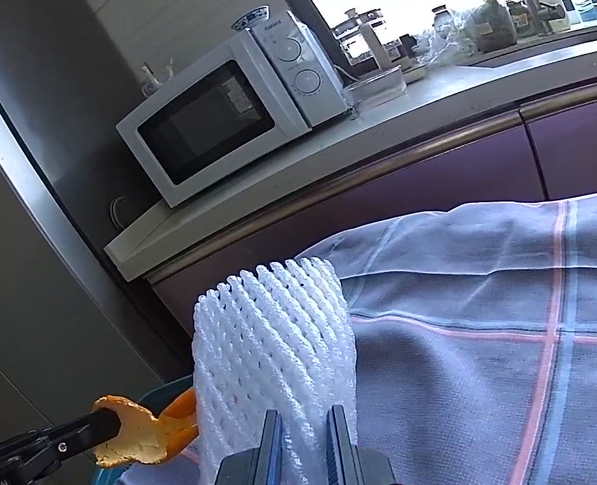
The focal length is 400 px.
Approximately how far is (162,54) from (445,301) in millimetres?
1168

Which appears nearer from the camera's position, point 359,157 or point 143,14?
point 359,157

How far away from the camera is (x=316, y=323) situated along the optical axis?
0.509ft

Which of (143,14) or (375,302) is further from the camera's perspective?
(143,14)

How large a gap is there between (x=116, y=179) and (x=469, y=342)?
86.0 centimetres

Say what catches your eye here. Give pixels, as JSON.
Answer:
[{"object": "white foam net sleeve", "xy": [276, 349]}]

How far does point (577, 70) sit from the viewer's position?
45.8 cm

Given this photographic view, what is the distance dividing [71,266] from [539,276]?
0.712 meters

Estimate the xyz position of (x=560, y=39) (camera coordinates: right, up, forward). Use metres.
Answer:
(0.671, 0.582, 0.794)

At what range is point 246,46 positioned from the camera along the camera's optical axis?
2.291 ft

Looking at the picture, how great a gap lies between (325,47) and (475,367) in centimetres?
105.7

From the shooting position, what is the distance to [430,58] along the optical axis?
0.952 meters

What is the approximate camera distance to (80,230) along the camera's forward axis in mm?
710

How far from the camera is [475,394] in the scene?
0.187 m

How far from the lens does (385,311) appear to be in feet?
0.939

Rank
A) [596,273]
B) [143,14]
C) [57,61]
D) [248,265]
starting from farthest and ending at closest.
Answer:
[143,14]
[57,61]
[248,265]
[596,273]

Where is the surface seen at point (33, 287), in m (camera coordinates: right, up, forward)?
(-0.531, -0.063, 0.675)

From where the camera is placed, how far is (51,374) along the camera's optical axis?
0.789 m
